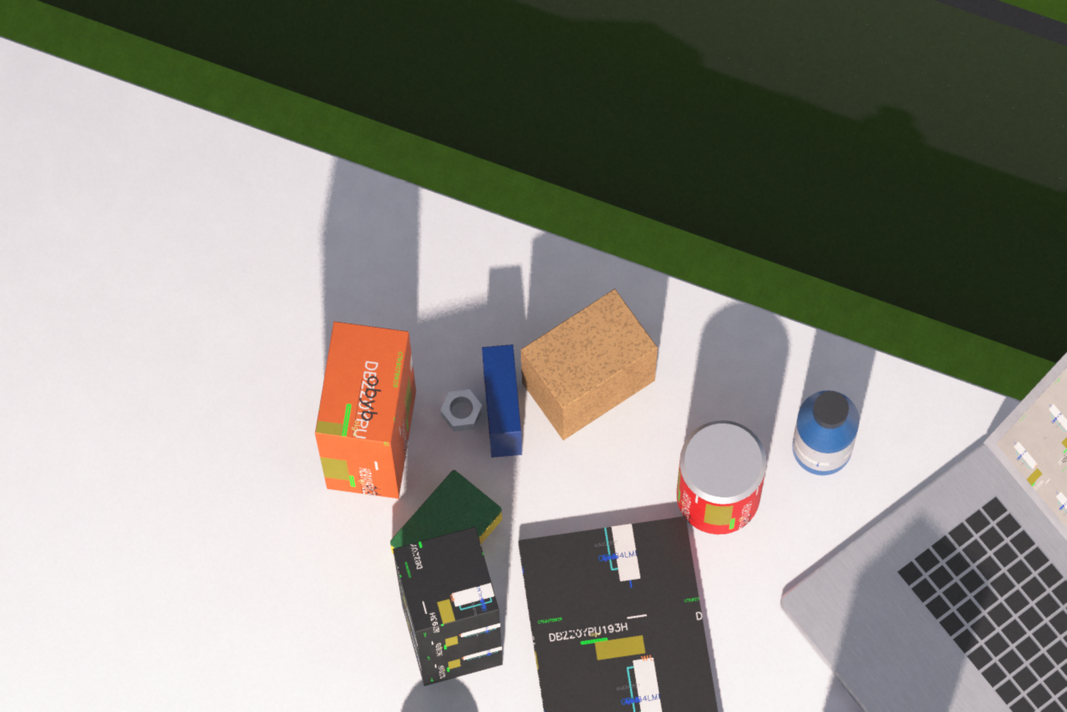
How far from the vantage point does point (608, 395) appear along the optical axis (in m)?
3.31

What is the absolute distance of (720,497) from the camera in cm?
321.3

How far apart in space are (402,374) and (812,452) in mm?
369

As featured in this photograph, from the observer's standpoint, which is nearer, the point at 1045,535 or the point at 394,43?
the point at 1045,535

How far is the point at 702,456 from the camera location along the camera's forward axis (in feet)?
10.58

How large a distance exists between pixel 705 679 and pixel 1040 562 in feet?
1.02

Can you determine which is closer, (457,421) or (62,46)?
(457,421)

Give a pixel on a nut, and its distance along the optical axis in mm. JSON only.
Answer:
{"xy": [455, 399], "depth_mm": 3344}

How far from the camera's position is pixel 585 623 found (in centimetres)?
327.7

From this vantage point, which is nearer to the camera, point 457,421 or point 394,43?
point 457,421

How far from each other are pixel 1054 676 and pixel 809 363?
353mm

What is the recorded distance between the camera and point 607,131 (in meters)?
3.94

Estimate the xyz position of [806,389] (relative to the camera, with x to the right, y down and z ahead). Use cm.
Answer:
(24.2, 3.0, 335.7)

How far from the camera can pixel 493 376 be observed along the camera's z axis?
3288 millimetres

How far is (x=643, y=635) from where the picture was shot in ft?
10.74

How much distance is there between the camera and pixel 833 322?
4.10m

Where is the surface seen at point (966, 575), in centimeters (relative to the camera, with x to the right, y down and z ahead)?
(37.7, 19.1, 329.1)

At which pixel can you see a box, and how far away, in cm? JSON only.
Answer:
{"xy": [449, 605], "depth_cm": 309.5}

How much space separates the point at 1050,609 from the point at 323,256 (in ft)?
2.35
